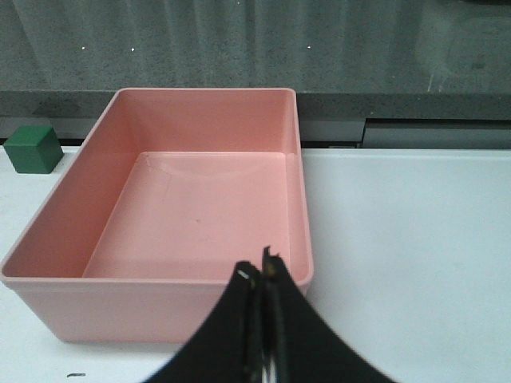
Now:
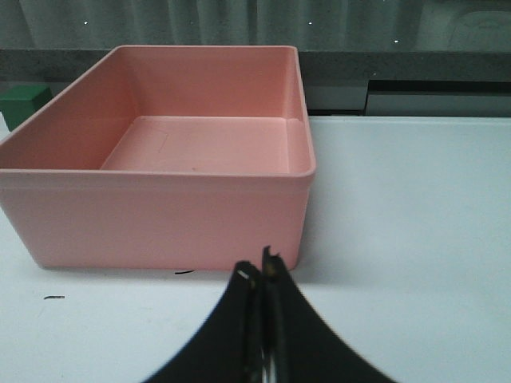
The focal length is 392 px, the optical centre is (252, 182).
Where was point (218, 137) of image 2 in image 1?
[219, 178]
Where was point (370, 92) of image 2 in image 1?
[367, 125]
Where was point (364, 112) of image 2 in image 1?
[361, 144]
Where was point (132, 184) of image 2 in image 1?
[144, 289]
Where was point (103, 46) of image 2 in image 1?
[104, 86]
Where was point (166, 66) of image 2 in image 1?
[167, 108]
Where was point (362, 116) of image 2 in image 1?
[359, 148]
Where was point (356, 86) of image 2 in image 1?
[353, 121]
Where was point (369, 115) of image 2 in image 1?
[366, 147]
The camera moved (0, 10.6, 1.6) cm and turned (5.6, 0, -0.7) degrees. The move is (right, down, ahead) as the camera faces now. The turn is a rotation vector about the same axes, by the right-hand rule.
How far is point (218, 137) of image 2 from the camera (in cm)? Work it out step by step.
Same point in image 1: (219, 178)
Lens distortion: small
Without the rotation = (219, 178) rotated by (-5.6, 0, 0.7) degrees = (219, 216)
Shift in y = 216 - 137 = 79 px
Pixels from centre = 216 - 182 = 34 px
Depth = (focal length * move down - pixels from centre * move ahead) / shift = (392 * 10.6 - 34 * 1.6) / 79 = (4155.2 - 54.4) / 79 = 4100.8 / 79 = 51.9 cm
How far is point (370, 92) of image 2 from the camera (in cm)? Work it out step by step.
Same point in image 1: (367, 125)
Lens distortion: small
Without the rotation = (367, 125) rotated by (-5.6, 0, 0.7) degrees = (366, 165)
Shift in y = 165 - 92 = 73 px
Pixels from centre = 165 - 182 = -17 px
Depth = (focal length * move down - pixels from centre * move ahead) / shift = (392 * 10.6 - (-17) * 1.6) / 73 = (4155.2 - (-27.2)) / 73 = 4182.4 / 73 = 57.3 cm
